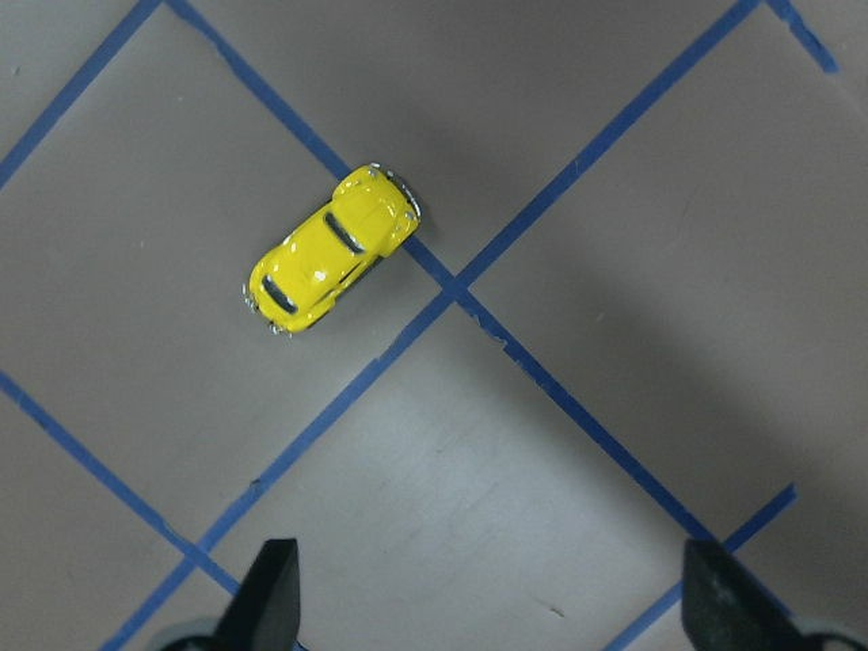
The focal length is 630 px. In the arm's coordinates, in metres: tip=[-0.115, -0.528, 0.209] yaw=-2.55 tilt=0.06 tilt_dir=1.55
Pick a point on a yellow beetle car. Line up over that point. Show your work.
Yellow beetle car: pixel (372, 213)
Where the gripper would land: (472, 369)
Gap right in the picture: about -0.052 m
Gap up in the picture: about 0.091 m
Picture right, in the arm's axes = (cos(yaw), sin(yaw)) = (cos(-2.55), sin(-2.55)) = (-0.830, -0.558)
Picture up, in the arm's axes = (-sin(yaw), cos(yaw)) = (0.558, -0.830)
Move = gap right * picture right + gap up * picture up = -0.052 * (-0.830, -0.558) + 0.091 * (0.558, -0.830) = (0.094, -0.047) m
Target = tip + move = (-0.115, -0.528) + (0.094, -0.047) = (-0.021, -0.575) m
Distance to move = sqrt(0.094^2 + (-0.047)^2) = 0.105 m
Lined up already (within 0.02 m)? 0.105 >= 0.02, so no
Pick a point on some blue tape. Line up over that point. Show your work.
Blue tape: pixel (29, 148)
Where the gripper would land: (472, 369)
Gap right in the picture: about -0.247 m
Gap up in the picture: about 0.129 m
Picture right, in the arm's axes = (cos(yaw), sin(yaw)) = (cos(-2.55), sin(-2.55)) = (-0.830, -0.558)
Picture up, in the arm's axes = (-sin(yaw), cos(yaw)) = (0.558, -0.830)
Move = gap right * picture right + gap up * picture up = -0.247 * (-0.830, -0.558) + 0.129 * (0.558, -0.830) = (0.277, 0.031) m
Target = tip + move = (-0.115, -0.528) + (0.277, 0.031) = (0.162, -0.497) m
Distance to move = sqrt(0.277^2 + 0.031^2) = 0.279 m
Lined up already (within 0.02 m)? 0.279 >= 0.02, so no
